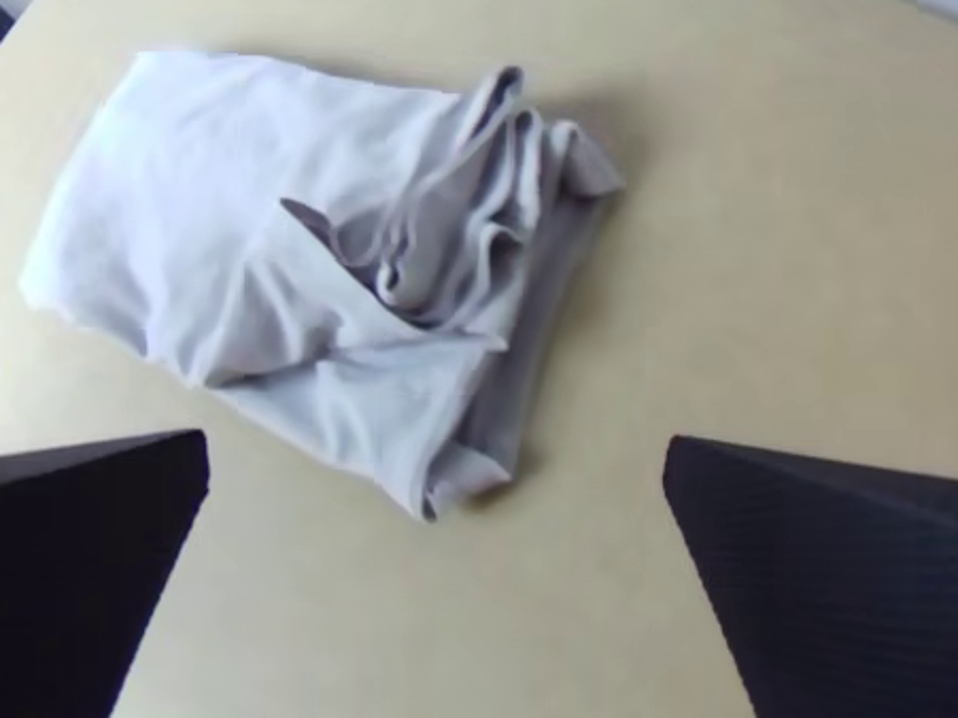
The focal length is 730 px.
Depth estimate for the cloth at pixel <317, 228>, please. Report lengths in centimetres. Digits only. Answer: 31.8
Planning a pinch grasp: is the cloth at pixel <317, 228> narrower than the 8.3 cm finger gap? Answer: No.
